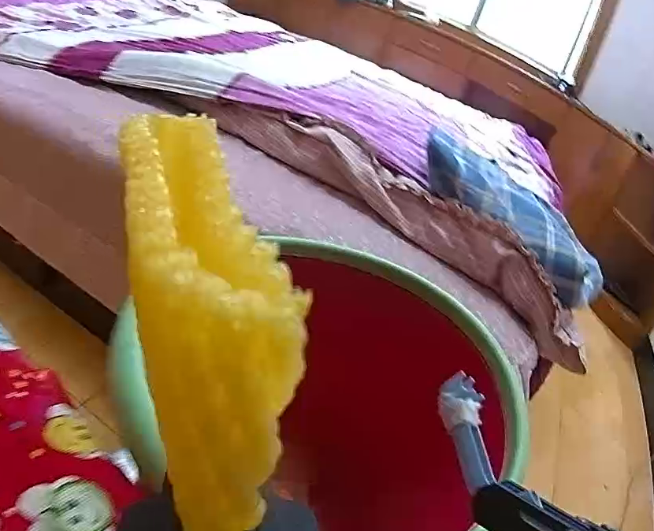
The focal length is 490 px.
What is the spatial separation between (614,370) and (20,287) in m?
2.10

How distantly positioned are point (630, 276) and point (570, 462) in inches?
61.52

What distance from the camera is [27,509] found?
14.1 centimetres

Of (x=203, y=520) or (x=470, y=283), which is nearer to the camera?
(x=203, y=520)

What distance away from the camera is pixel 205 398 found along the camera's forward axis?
0.06 m

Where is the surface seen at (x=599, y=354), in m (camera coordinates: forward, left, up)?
(1.789, -1.166, -0.318)

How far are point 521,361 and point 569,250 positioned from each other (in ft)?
0.57

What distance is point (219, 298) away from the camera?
0.06 m

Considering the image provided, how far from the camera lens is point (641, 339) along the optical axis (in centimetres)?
198.4

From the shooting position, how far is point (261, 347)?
0.06 metres

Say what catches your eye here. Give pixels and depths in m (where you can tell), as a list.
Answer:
- yellow foam net sleeve (210,336)
- bed (230,116): 0.841 m

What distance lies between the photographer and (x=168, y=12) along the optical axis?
1.67 m

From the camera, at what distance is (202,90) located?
0.85 meters

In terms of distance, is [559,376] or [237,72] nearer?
[237,72]

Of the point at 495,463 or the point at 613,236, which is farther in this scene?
the point at 613,236

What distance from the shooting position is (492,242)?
25.30 inches

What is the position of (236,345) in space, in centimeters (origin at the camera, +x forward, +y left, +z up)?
(5.9, 1.1, -1.0)
